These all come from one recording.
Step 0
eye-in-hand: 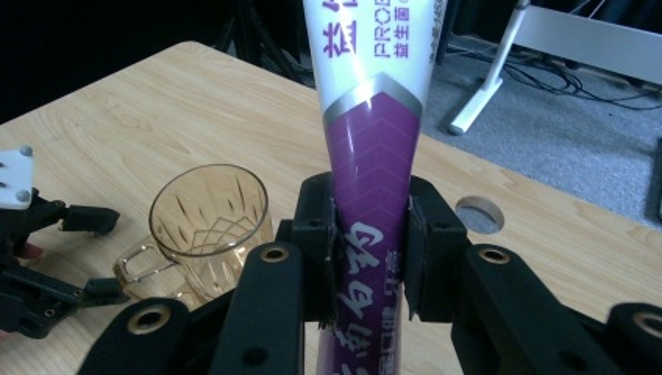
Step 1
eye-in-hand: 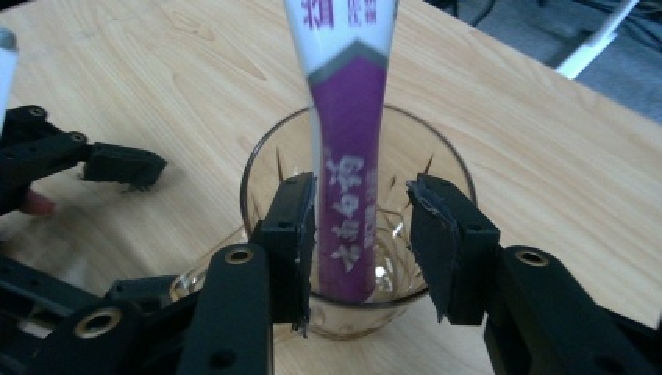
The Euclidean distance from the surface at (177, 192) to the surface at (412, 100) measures 19.0 cm.
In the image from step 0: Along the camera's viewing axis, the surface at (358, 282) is 8.9 cm out.
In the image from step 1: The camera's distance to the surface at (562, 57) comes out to 126.0 cm.
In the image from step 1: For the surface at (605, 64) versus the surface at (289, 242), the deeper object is the surface at (605, 64).
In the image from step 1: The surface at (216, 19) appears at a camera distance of 32.0 cm.
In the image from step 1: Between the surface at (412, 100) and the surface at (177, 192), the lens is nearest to the surface at (177, 192).
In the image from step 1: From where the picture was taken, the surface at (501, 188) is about 23.3 cm away.
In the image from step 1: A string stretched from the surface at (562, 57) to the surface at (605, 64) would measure 14.9 cm.
